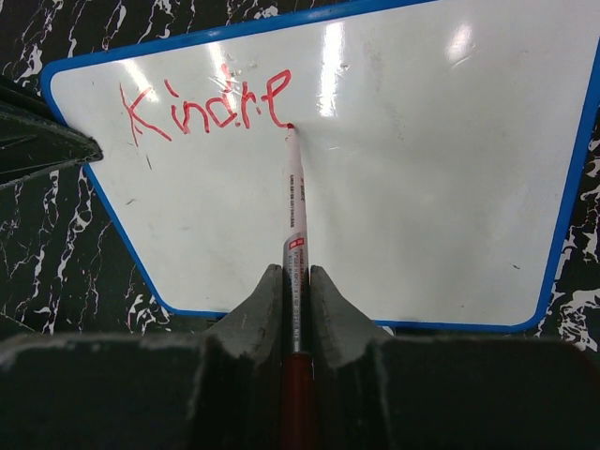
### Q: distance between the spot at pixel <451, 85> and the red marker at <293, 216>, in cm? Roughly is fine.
10

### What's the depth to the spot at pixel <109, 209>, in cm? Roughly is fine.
27

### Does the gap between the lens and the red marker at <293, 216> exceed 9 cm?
Yes.

